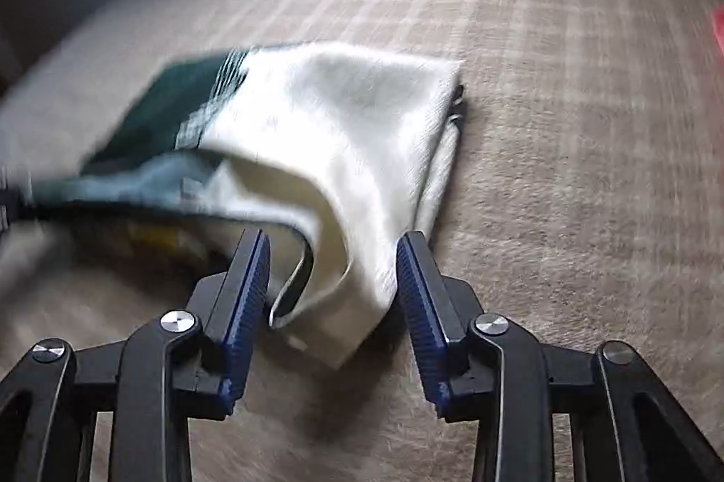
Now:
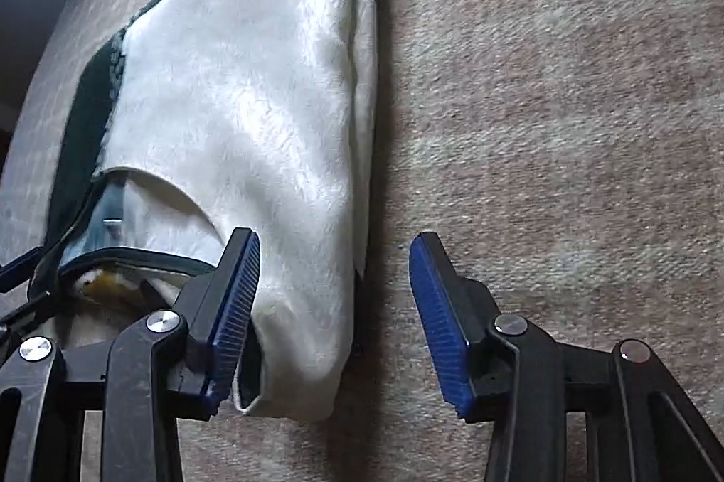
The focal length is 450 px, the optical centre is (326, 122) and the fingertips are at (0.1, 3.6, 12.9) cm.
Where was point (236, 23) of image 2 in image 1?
[351, 99]
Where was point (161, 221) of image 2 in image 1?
[243, 204]
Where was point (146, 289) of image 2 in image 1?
[215, 256]
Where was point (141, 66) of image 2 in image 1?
[260, 89]
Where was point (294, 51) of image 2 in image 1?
[391, 143]
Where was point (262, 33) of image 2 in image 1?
[369, 118]
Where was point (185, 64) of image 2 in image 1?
[302, 106]
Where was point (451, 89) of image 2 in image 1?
[490, 210]
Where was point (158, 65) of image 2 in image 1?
[275, 101]
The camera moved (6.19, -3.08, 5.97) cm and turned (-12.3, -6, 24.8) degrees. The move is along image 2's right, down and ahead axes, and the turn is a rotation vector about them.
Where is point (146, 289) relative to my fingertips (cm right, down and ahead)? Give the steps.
Match in image 1: (215, 256)
Lens distortion: too large to triangulate
Depth ≈ 15.9 cm
Right of the camera ≈ -7.1 cm
Down from the camera ≈ 6.6 cm
Offset = (right, down, depth) − fingertips = (-7.1, 6.6, 15.9) − (0.1, 3.6, 12.9) = (-7.2, 3.0, 3.0) cm
Would closing now pinch that exact spot? no
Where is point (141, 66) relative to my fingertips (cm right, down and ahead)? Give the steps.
Match in image 1: (260, 89)
Lens distortion: too large to triangulate
Depth ≈ 20.5 cm
Right of the camera ≈ -9.0 cm
Down from the camera ≈ -2.7 cm
Offset = (right, down, depth) − fingertips = (-9.0, -2.7, 20.5) − (0.1, 3.6, 12.9) = (-9.1, -6.3, 7.6) cm
Would closing now pinch that exact spot? no
